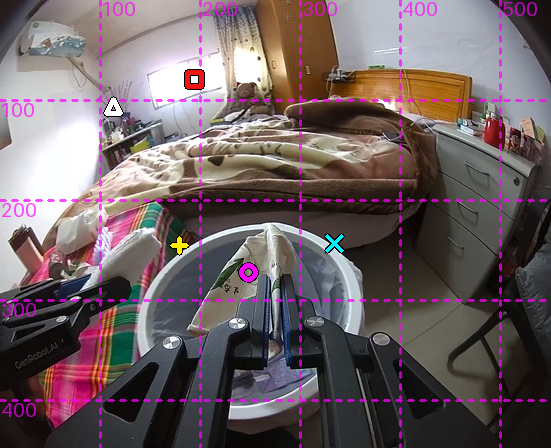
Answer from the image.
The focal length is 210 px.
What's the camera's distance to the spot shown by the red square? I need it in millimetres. 1977
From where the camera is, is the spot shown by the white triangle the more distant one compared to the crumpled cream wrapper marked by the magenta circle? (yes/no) yes
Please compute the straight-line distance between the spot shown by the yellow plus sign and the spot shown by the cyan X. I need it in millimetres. 416
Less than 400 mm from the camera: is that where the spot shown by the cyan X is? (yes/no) no
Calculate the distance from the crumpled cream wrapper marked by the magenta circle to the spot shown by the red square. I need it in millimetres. 2743
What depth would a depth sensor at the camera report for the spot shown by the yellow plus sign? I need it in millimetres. 445
